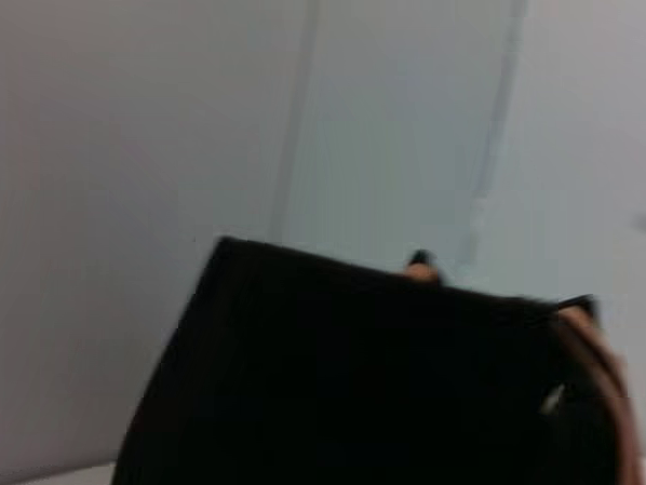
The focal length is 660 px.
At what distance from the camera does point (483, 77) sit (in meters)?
0.838

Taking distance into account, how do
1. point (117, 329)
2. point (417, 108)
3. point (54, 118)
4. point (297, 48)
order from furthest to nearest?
1. point (417, 108)
2. point (297, 48)
3. point (117, 329)
4. point (54, 118)

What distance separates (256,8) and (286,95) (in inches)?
3.13

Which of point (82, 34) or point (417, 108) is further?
point (417, 108)

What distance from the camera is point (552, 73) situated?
33.00 inches

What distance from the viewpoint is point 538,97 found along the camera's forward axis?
846 mm

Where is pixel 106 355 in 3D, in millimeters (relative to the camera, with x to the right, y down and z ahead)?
(-165, 86, 500)

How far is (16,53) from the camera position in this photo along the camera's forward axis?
403mm

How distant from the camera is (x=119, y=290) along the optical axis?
49.7 cm

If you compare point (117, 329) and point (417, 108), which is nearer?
point (117, 329)

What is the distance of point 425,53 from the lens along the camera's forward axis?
0.731m

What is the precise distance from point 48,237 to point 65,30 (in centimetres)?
13.5

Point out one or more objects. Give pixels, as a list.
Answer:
- bag [349,394]

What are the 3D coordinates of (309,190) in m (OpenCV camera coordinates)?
(-0.013, -0.050, 0.636)

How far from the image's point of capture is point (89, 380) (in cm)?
49.4

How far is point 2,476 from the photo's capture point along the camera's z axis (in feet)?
1.500

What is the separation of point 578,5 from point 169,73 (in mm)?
569

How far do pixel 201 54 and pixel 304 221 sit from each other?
197 mm
